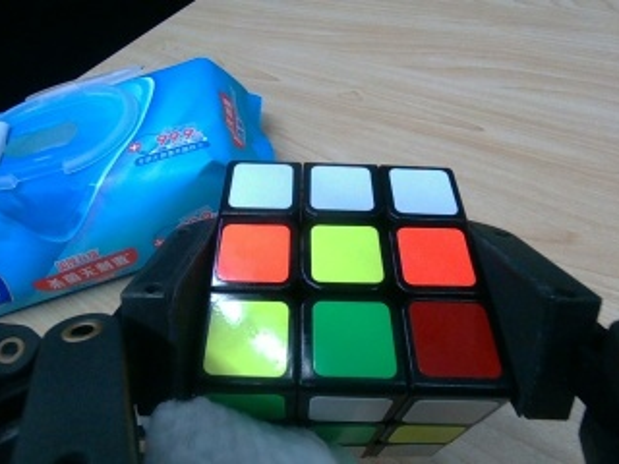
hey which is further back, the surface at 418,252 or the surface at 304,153 the surface at 304,153
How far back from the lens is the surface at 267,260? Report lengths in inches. 3.5 inches
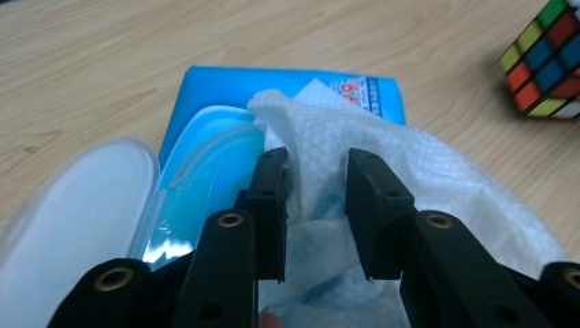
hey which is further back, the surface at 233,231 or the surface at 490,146 the surface at 490,146
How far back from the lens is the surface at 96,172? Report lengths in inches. 4.9 inches
